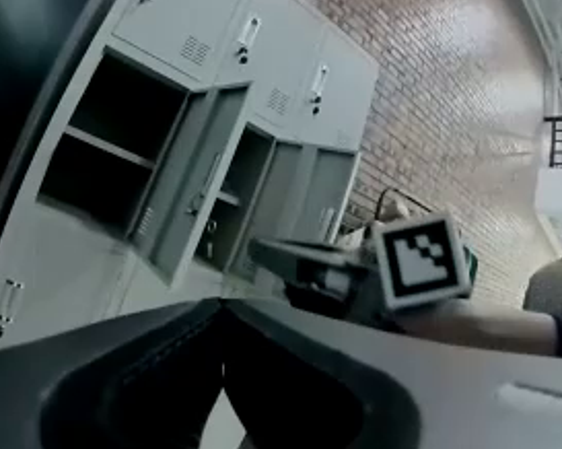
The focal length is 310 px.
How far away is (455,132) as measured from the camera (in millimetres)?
2468

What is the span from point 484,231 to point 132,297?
359.2 centimetres

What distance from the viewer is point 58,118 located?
53.8cm

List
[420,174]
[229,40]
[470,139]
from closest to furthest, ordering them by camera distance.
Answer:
[229,40], [420,174], [470,139]

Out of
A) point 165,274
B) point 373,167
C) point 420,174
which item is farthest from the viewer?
point 420,174

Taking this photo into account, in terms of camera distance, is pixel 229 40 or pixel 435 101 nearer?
pixel 229 40

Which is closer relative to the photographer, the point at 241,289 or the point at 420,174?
the point at 241,289

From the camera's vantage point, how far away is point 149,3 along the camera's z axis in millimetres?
576

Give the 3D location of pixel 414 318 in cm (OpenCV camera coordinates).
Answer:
(11.6, 8.3, 27.2)

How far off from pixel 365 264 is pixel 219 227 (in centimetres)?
71.1

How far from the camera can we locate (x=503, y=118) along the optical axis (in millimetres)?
3235

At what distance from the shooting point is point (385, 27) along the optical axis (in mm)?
1729

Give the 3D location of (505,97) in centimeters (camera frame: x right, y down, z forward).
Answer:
(278.3, -136.8, 325.2)

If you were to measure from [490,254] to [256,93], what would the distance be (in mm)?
3771

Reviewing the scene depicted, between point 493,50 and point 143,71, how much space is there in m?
3.910

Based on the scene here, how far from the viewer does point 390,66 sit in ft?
5.910

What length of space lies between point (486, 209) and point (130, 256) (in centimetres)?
356.6

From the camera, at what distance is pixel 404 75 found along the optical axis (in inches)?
75.18

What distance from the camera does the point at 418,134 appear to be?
210.5 centimetres

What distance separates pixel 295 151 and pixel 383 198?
961 millimetres

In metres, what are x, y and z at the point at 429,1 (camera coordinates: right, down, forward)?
(1.275, -1.699, 2.019)

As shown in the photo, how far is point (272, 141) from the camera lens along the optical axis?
2.904 ft

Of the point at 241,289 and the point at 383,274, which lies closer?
the point at 383,274
